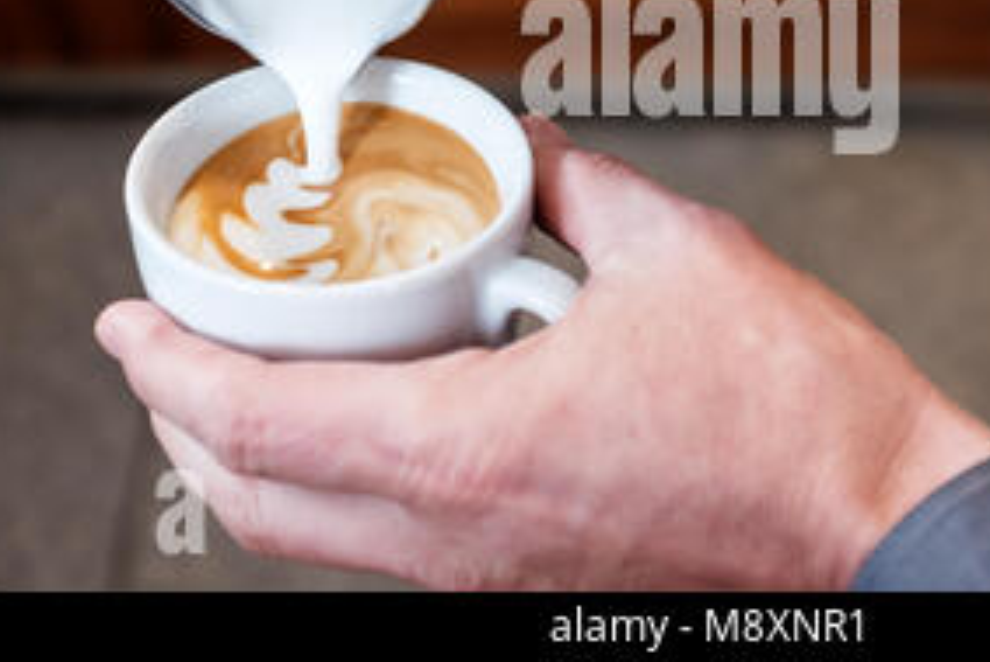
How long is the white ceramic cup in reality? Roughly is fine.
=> Around 4 inches
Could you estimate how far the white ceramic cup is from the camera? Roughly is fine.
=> Around 22 inches
